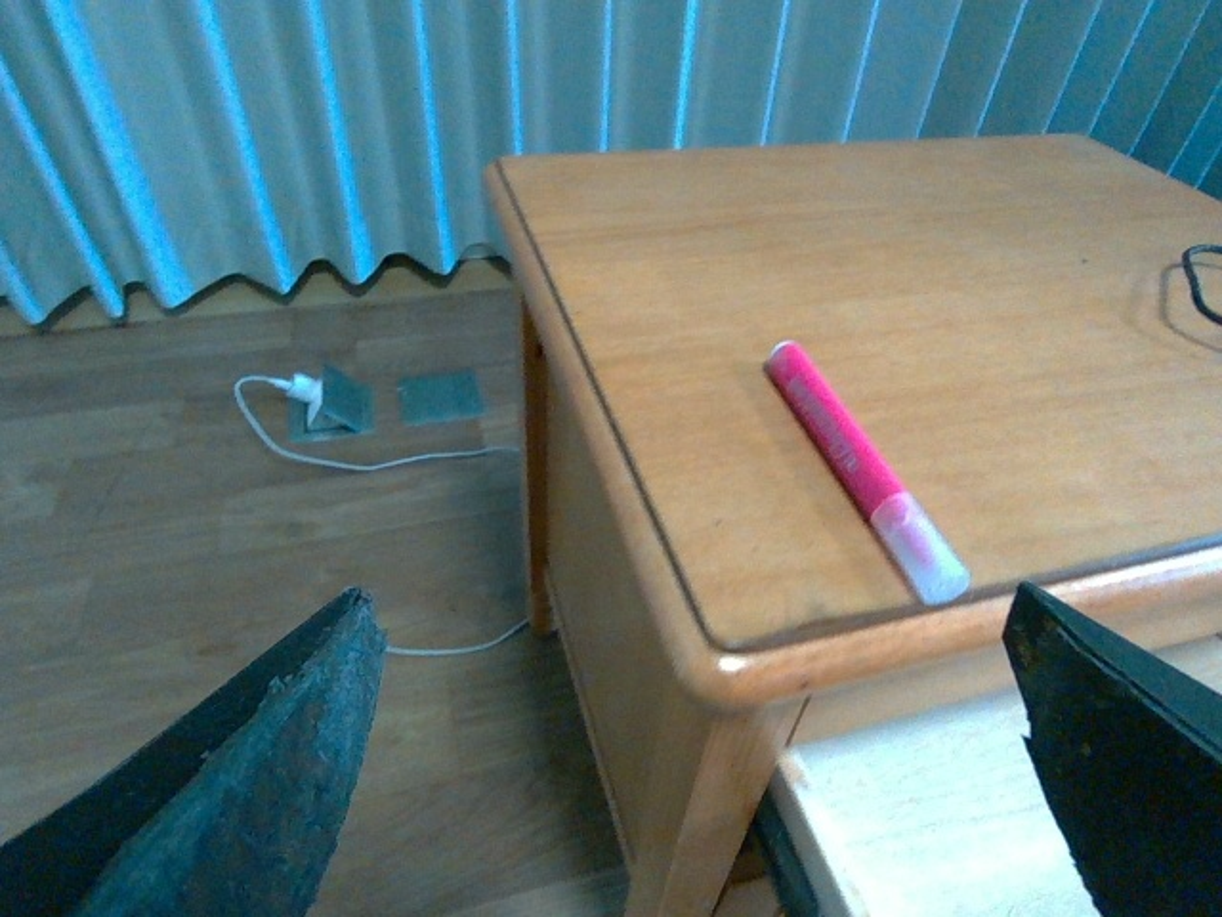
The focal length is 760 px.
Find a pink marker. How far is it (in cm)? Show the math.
Pixel: (863, 469)
Edge pixels: (845, 487), (885, 459)
Apparent size = sqrt((885 - 845)^2 + (487 - 459)^2) = 49 px
True size ≈ 1.8 cm
Distance from the camera = focal length * true size / apparent size = 760 * 1.8 / 49 = 27.9 cm
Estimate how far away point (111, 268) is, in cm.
129.9
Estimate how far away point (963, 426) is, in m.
0.33
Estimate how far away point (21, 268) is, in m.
1.23
